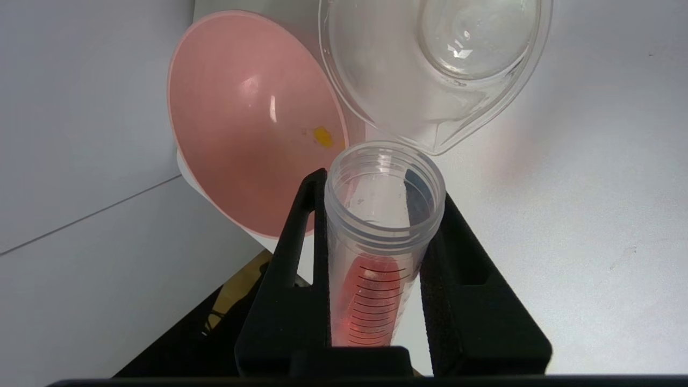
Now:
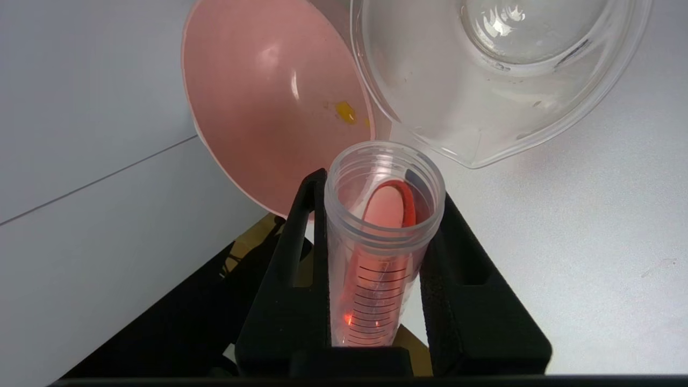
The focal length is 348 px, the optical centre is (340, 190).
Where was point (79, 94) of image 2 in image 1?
[67, 131]
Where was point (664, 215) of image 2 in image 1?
[618, 206]
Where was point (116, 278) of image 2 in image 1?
[95, 328]
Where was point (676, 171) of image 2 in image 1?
[620, 163]
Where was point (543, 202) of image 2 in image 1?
[511, 205]
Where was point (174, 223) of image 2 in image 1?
[157, 266]
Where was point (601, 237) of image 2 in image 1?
[568, 234]
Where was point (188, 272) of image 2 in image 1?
[171, 321]
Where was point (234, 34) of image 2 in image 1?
[216, 68]
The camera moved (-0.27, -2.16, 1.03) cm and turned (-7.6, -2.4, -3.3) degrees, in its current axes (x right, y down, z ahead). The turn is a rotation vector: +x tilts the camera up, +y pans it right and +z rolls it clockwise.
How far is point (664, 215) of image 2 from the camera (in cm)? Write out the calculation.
In image 1: (618, 206)
Lens distortion: small
Without the rotation = (618, 206) rotated by (7.6, 2.4, 3.3) degrees = (643, 177)
Parallax in y = 177 − 215 = -38 px
Pixels from centre = 177 − 190 = -13 px
Depth = (focal length × move down − pixels from centre × move ahead) ÷ parallax = (348 × (-2.16) − (-13) × 1.03) ÷ (-38) = (-751.68 − (-13.39)) ÷ (-38) = -738.29 ÷ (-38) = 19.4 cm
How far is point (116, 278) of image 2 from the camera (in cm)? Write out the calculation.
In image 1: (95, 328)
Lens distortion: small
Without the rotation = (95, 328) rotated by (7.6, 2.4, 3.3) degrees = (119, 261)
Parallax in y = 261 − 278 = -17 px
Pixels from centre = 261 − 190 = 71 px
Depth = (focal length × move down − pixels from centre × move ahead) ÷ parallax = (348 × (-2.16) − 71 × 1.03) ÷ (-17) = (-751.68 − 73.13) ÷ (-17) = -824.81 ÷ (-17) = 48.5 cm
